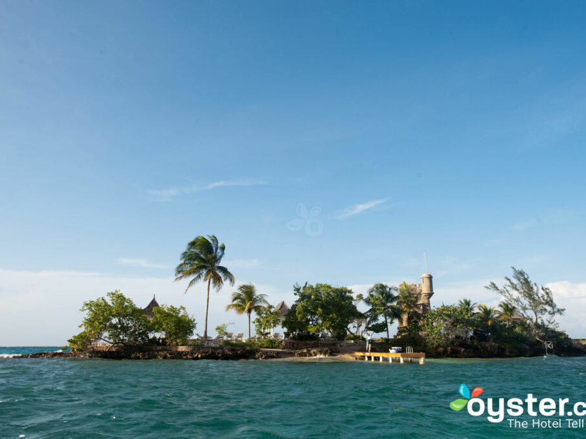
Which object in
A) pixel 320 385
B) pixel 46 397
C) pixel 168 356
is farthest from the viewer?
pixel 168 356

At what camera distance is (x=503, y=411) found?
12658 mm

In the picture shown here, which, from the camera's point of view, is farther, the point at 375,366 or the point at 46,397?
the point at 375,366

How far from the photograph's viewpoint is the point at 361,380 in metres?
21.0

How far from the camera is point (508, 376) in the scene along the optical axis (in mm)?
23305

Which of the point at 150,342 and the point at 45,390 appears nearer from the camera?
the point at 45,390

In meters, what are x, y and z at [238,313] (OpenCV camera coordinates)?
(-6.86, 12.09, 47.69)

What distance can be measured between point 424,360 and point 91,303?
3315 centimetres

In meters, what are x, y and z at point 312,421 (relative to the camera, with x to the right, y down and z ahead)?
(0.59, 6.14, 11.20)

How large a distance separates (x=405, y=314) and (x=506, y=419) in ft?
124

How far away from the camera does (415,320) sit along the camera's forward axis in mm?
47758

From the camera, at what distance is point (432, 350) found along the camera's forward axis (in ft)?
139

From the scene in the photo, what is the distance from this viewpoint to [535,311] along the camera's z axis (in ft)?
173

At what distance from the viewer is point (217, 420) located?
37.0 feet

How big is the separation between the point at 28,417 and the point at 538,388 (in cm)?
2158

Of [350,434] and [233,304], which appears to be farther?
[233,304]

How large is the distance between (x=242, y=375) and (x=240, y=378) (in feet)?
4.40

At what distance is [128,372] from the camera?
24032 mm

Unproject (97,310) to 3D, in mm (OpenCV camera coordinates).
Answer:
(-18994, 8912, 36837)

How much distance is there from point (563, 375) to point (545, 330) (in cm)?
3235

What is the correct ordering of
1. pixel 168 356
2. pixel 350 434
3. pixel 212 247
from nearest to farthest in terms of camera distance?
pixel 350 434, pixel 168 356, pixel 212 247

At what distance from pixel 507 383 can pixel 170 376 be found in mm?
19145

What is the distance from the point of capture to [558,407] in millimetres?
13536
